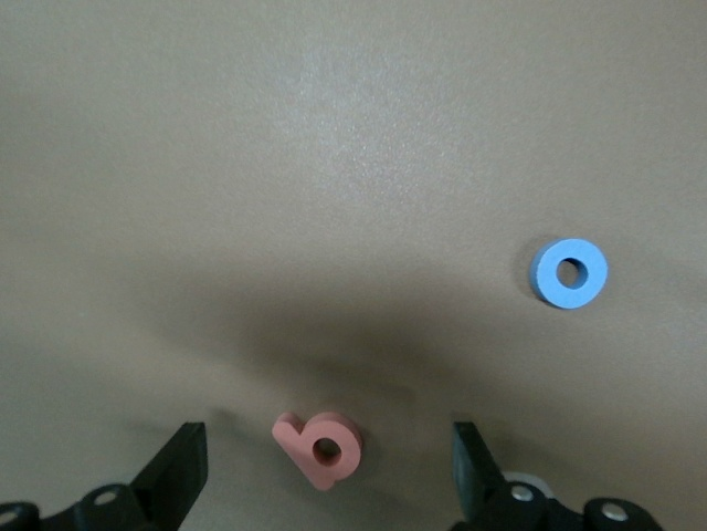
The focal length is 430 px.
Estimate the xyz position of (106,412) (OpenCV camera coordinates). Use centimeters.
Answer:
(-10.0, 5.6, 16.9)

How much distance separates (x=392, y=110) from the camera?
152mm

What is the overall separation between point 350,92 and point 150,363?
127 mm

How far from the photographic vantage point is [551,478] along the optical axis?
0.17 metres

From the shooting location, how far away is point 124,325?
6.48 inches

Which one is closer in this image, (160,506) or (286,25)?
(160,506)

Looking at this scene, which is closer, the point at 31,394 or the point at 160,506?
the point at 160,506

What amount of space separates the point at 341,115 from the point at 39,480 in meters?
0.19

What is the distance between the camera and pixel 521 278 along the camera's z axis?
6.17 inches

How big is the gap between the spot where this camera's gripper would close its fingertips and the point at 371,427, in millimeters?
16

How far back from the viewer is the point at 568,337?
0.16 meters

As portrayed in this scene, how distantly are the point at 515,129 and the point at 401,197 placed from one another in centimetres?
4.6

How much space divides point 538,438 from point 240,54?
0.591ft

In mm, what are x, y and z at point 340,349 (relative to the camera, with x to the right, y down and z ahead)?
(-6, 30, 162)

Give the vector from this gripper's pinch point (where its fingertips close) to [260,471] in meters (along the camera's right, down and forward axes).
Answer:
(-0.028, 0.018, 0.005)

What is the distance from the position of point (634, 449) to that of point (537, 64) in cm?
14.8

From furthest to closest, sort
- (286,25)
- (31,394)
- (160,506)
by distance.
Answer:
(31,394), (286,25), (160,506)

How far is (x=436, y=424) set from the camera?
165 millimetres

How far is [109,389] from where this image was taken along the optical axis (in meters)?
0.17

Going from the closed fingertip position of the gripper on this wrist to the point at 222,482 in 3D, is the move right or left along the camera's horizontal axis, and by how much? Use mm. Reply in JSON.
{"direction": "left", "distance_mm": 44}

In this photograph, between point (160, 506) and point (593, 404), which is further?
point (593, 404)

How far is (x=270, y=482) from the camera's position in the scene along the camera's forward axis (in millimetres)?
170

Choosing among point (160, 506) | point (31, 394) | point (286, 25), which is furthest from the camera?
point (31, 394)

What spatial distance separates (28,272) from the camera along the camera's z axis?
0.537 ft

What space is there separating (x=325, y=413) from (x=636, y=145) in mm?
150

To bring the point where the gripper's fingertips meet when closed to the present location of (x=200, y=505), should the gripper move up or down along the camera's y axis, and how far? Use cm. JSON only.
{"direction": "down", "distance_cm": 3.3}

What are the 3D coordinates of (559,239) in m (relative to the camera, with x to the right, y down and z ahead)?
(0.073, -0.011, 0.154)
